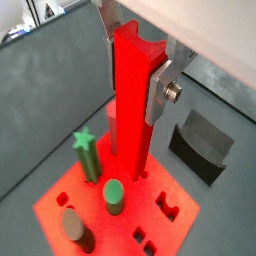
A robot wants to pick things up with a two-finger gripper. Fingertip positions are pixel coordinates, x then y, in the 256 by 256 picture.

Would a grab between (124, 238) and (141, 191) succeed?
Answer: No

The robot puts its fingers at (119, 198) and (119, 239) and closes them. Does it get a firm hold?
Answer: No

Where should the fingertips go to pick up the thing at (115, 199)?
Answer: [[99, 204], [128, 195]]

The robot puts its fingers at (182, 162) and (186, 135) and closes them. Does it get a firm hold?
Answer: Yes

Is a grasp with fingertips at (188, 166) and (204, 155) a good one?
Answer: Yes

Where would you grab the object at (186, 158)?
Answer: [[183, 165], [197, 147]]

